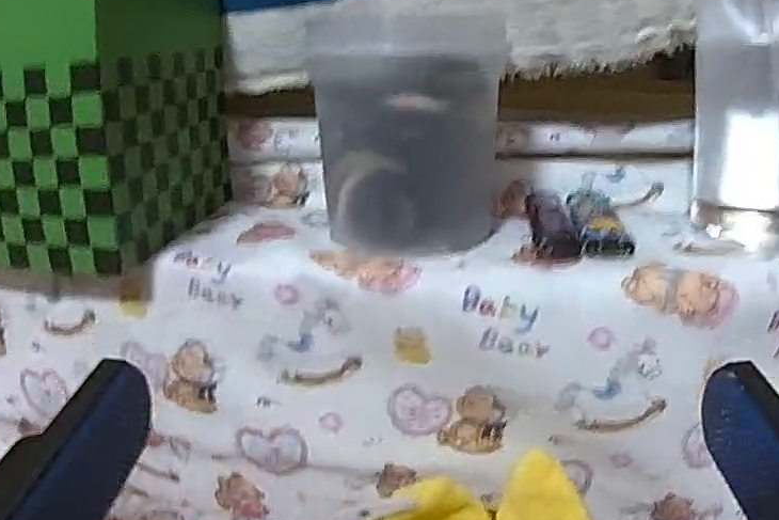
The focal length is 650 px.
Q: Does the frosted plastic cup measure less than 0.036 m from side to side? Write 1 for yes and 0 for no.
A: 0
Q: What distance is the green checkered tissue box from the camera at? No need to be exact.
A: 0.24 m.
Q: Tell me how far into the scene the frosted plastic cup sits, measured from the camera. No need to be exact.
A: 0.27 m.
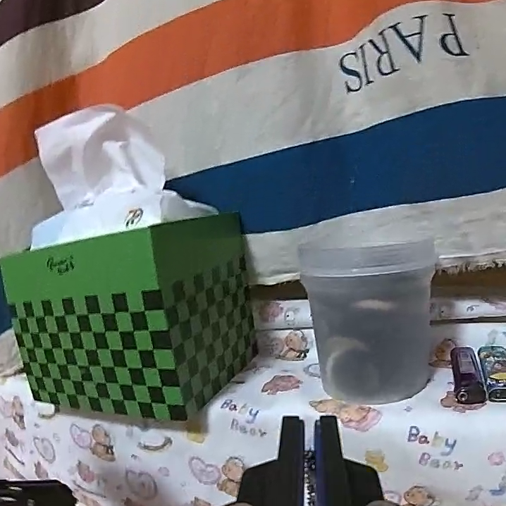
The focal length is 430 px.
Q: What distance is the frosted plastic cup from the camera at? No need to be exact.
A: 0.26 m.
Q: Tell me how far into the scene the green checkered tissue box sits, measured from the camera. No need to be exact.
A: 0.27 m.
